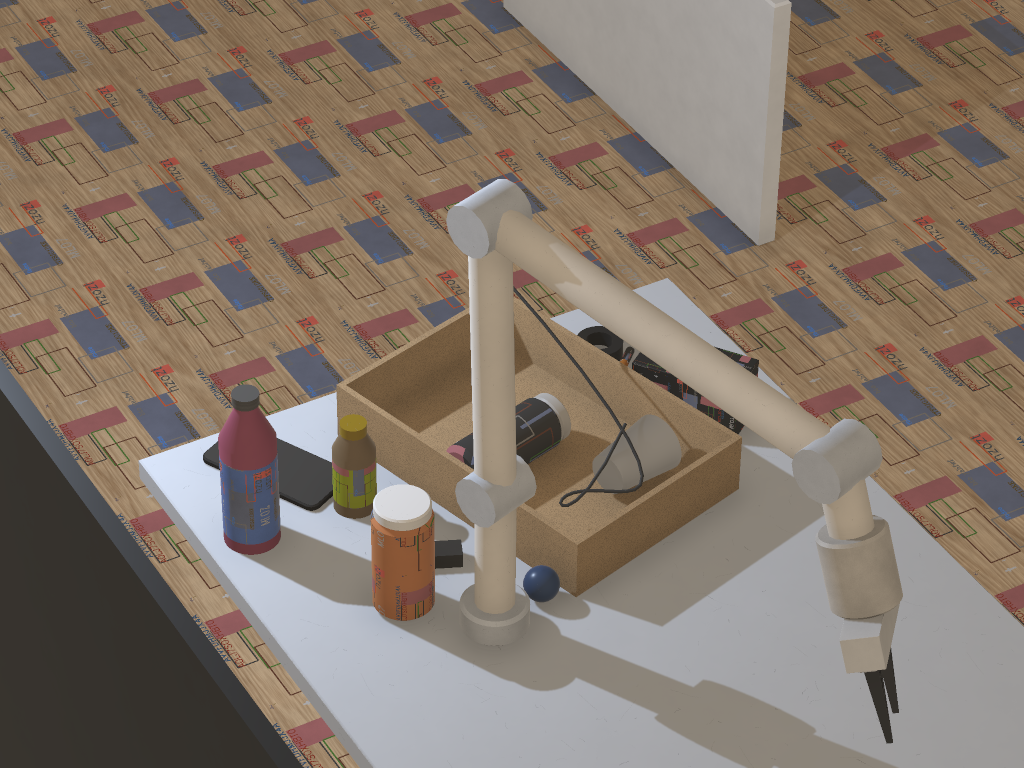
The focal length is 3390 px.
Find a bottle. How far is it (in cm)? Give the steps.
Pixel: (354, 469)
Edges: (332, 466), (375, 466)
Size in the image = 375 − 332 = 43 px
Physical size ≈ 4.7 cm
Depth = focal length × physical size ÷ size in the image = 3390 × 4.7 ÷ 43 = 370.5 cm
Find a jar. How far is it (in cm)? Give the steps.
Pixel: (403, 552)
Edges: (403, 484), (403, 620)
Size in the image = 620 − 484 = 136 px
Physical size ≈ 15.1 cm
Depth = focal length × physical size ÷ size in the image = 3390 × 15.1 ÷ 136 = 376.4 cm
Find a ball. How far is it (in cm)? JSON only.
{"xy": [541, 583], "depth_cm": 361.8}
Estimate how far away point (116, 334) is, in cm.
530.9
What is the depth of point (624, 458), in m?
3.74
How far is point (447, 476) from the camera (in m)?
3.73
